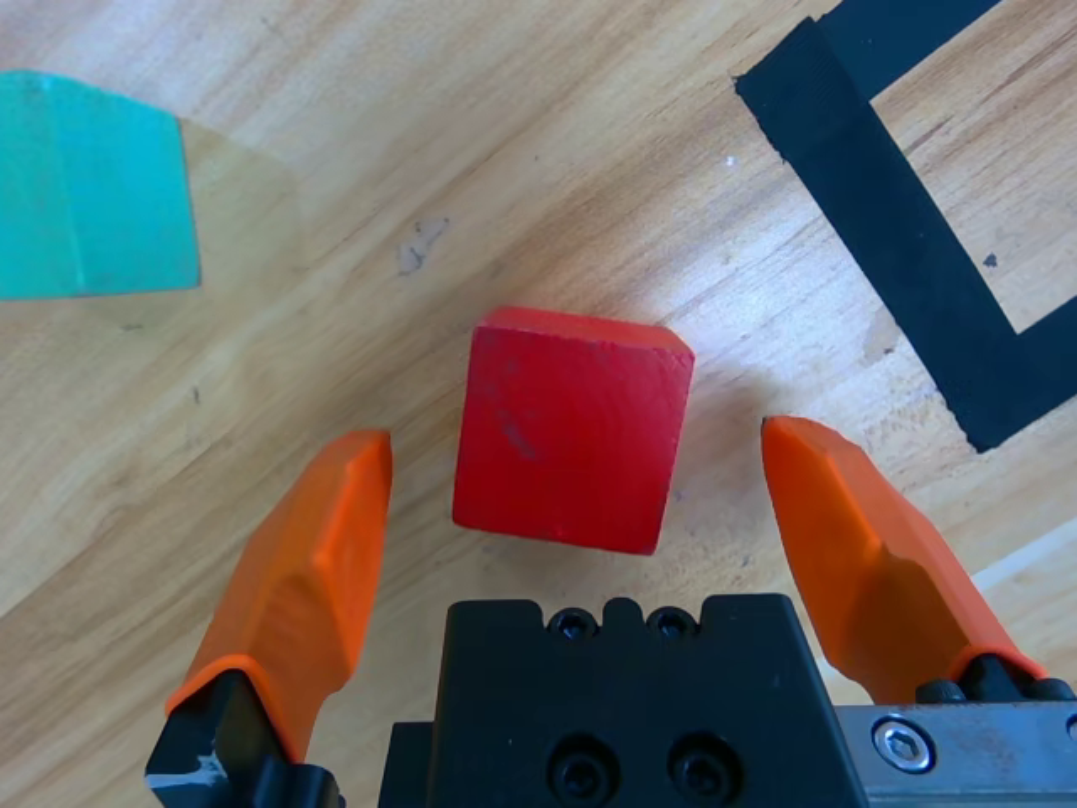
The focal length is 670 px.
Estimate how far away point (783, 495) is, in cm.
13.6
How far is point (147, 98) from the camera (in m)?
0.154
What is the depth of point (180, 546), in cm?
18.1
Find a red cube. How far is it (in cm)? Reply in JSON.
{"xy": [572, 430], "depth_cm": 12.1}
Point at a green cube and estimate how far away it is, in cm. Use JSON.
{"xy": [90, 189], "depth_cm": 12.6}
